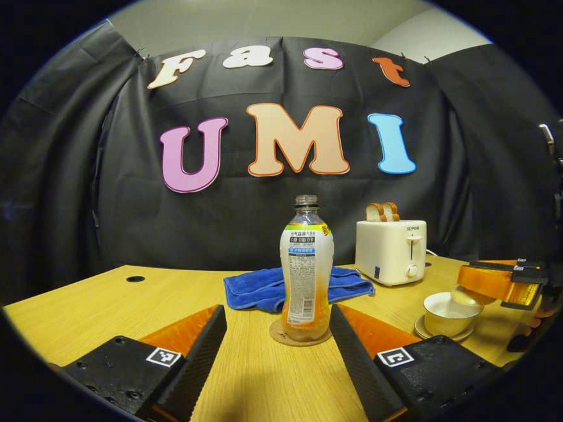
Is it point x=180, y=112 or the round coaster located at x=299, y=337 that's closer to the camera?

The round coaster located at x=299, y=337.

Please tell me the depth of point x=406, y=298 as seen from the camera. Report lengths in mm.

~309 mm.

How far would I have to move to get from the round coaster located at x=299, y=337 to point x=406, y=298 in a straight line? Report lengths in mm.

~239 mm.

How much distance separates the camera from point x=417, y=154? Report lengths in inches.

~25.8 in.

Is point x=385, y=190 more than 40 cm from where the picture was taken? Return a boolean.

True

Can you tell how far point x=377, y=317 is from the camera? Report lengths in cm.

~25.5 cm.

